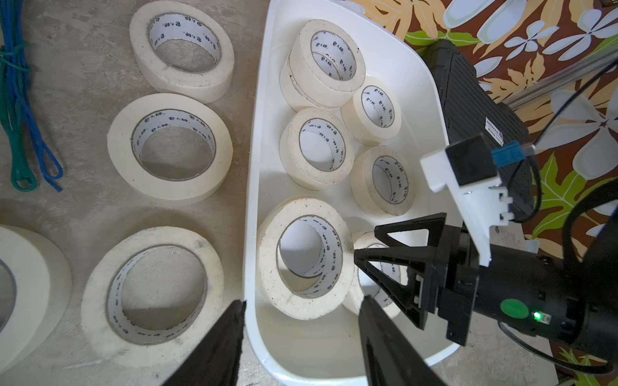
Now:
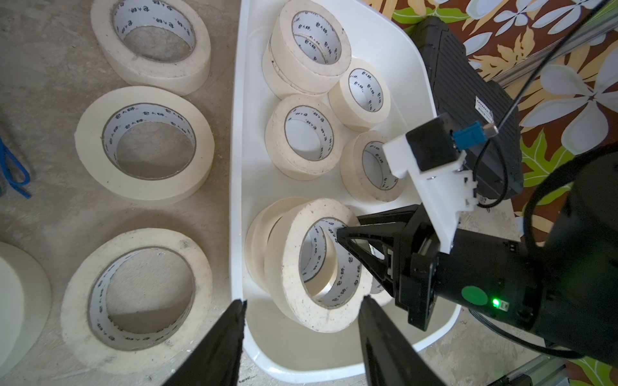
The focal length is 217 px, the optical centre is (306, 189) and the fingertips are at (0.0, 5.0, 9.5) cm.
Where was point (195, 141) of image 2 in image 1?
[215, 146]
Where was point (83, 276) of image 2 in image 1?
[104, 268]
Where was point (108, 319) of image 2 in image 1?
[122, 312]
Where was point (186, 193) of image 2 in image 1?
[203, 196]
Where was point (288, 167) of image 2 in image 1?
[301, 176]
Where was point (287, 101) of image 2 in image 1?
[302, 113]
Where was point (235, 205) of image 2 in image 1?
[252, 208]
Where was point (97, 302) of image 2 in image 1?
[114, 295]
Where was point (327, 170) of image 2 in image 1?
[337, 181]
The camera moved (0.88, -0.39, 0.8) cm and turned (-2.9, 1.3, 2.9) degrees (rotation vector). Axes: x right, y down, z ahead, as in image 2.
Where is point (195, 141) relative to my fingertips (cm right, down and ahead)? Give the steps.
Match in image 1: (215, 146)
Lens distortion: small
Without the rotation = (215, 146) rotated by (2.9, -1.3, -2.9) degrees = (206, 139)
Parallax in x = 206 − 195 = 11 px
Pixels from centre = 206 − 306 = -100 px
Depth = (focal length × move right − pixels from centre × move ahead) / parallax = (217 × 0.88 − (-100) × 0.8) / 11 = (190.96 − (-80)) / 11 = 270.96 / 11 = 24.6 cm
Right of the camera ≈ -12.6 cm
Down from the camera ≈ -5.2 cm
Offset = (right, down, depth) − fingertips = (-12.6, -5.2, 24.6) − (0.0, 5.0, 9.5) = (-12.6, -10.2, 15.1) cm
Is that point where the fingertips would close? no
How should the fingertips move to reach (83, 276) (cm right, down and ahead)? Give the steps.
Match in image 1: (104, 268)
Lens distortion: small
Without the rotation = (104, 268) rotated by (2.9, -1.3, -2.9) degrees = (102, 268)
Parallax in x = 102 − 83 = 19 px
Pixels from centre = 102 − 306 = -204 px
Depth = (focal length × move right − pixels from centre × move ahead) / parallax = (217 × 0.88 − (-204) × 0.8) / 19 = (190.96 − (-163.2)) / 19 = 354.16 / 19 = 18.6 cm
Right of the camera ≈ -19.2 cm
Down from the camera ≈ 7.0 cm
Offset = (right, down, depth) − fingertips = (-19.2, 7.0, 18.6) − (0.0, 5.0, 9.5) = (-19.2, 2.0, 9.1) cm
Is that point where the fingertips would close? no
